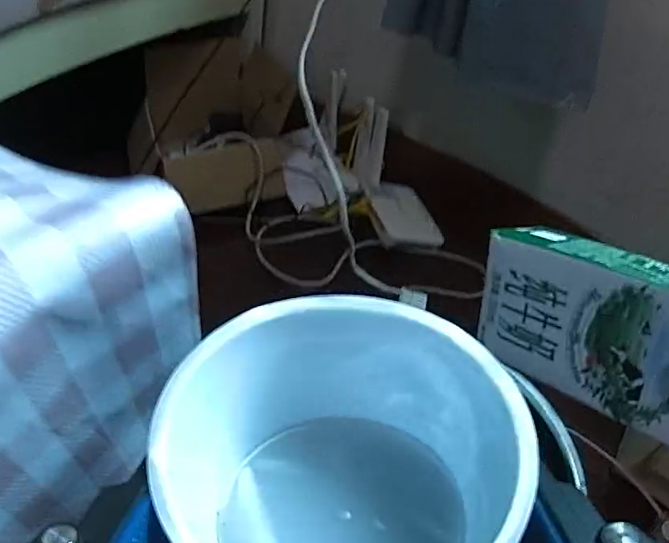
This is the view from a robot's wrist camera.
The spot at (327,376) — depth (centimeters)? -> 13.5cm.
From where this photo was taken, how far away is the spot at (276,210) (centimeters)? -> 81.5cm.
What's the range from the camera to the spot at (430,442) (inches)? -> 5.1in.
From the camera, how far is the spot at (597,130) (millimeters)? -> 676mm.
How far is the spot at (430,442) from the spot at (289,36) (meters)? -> 0.975m.
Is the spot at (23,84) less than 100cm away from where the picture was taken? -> Yep.
